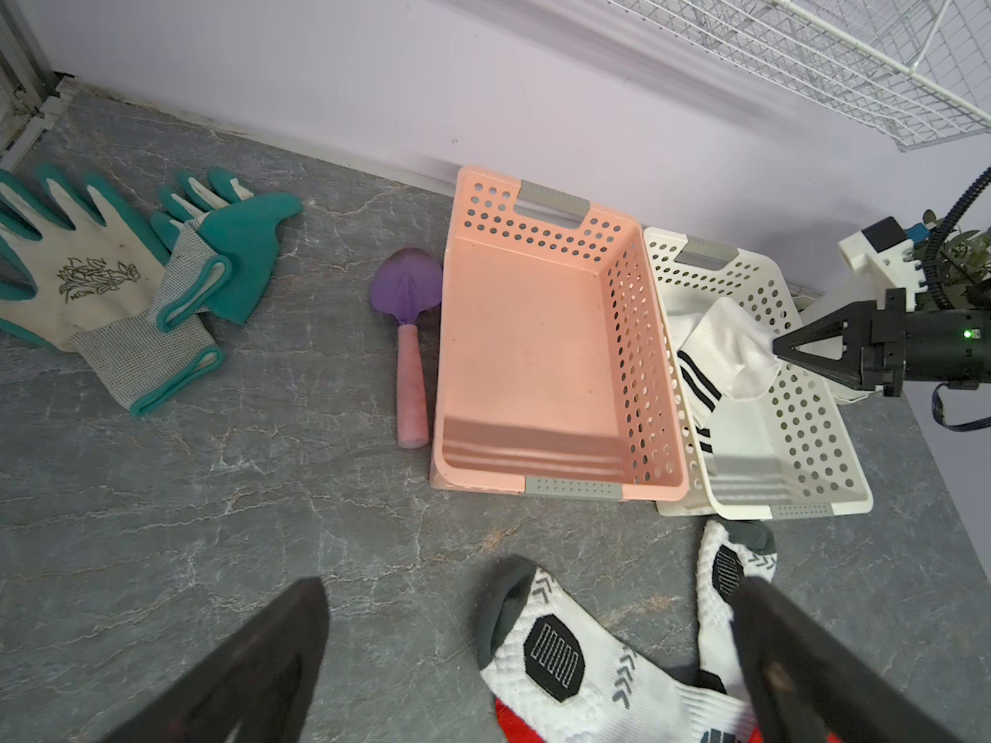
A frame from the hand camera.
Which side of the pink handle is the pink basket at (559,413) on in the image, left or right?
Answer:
right
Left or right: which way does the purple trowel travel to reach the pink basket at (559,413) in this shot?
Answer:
right
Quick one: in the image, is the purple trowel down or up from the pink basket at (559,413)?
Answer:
up
